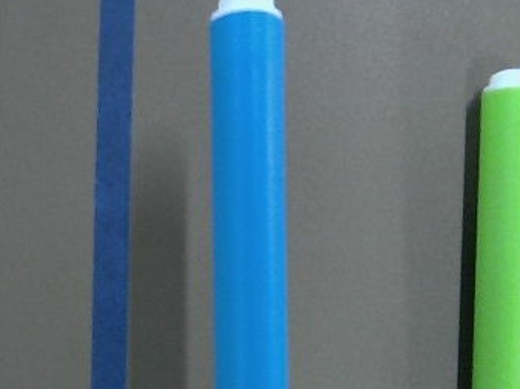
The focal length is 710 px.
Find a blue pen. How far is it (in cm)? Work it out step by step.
Location: (246, 22)
Endpoints: (215, 281), (286, 281)
Size in the image = 286 − 215 = 71 px
True size ≈ 1.5 cm
Depth = focal length × true size / size in the image = 710 × 1.5 / 71 = 15.0 cm
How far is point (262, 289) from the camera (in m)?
0.147
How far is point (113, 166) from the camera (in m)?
0.204
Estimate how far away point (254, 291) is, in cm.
14.7
